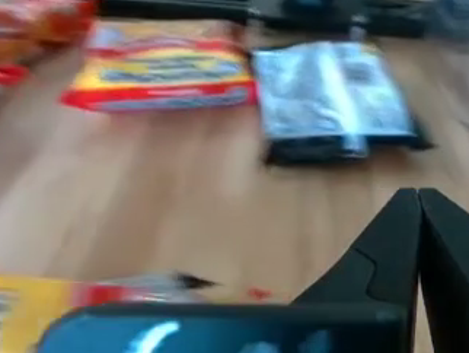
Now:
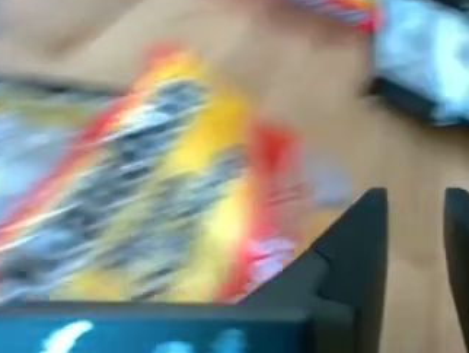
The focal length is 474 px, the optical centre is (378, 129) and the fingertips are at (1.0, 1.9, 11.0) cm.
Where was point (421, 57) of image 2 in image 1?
[308, 101]
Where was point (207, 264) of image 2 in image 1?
out of view
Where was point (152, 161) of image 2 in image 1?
out of view
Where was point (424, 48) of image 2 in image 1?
[310, 91]
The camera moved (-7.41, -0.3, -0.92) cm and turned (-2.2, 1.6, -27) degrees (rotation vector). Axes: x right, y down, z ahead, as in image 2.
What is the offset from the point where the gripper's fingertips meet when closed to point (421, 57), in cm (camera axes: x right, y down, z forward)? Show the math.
In image 1: (308, 101)
Lens distortion: small
Corrected for the turn = (308, 101) rotated by (2.2, -1.6, 27) degrees = (319, 51)
Parallax in x = 319 − 421 = -102 px
Pixels from centre = 319 − 378 = -59 px
Depth = (focal length × move right − pixels from centre × move ahead) / parallax = (474 × (-7.41) − (-59) × (-0.92)) / (-102) = (-3512.34 − 54.28) / (-102) = -3566.62 / (-102) = 35.0 cm
Right of the camera = (x − centre x) × depth / focal length = (421 − 378) × 35.0 / 474 = 3.2 cm
Down from the camera = (y − centre y) × depth / focal length = (57 − 129) × 35.0 / 474 = -5.3 cm
Offset = (right, down, depth) − fingertips = (3.2, -5.3, 35.0) − (1.0, 1.9, 11.0) = (2.2, -7.2, 24.0) cm
Between the fingers? no
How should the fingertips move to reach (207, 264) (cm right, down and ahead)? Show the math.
In image 1: out of view, so can't triangulate
Estimated depth ≈ 12.4 cm
Right of the camera = (x − centre x) × depth / focal length = (207 − 378) × 12.4 / 474 = -4.5 cm
Down from the camera = (y − centre y) × depth / focal length = (264 − 129) × 12.4 / 474 = 3.5 cm
Offset = (right, down, depth) − fingertips = (-4.5, 3.5, 12.4) − (1.0, 1.9, 11.0) = (-5.5, 1.6, 1.4) cm
Between the fingers? no
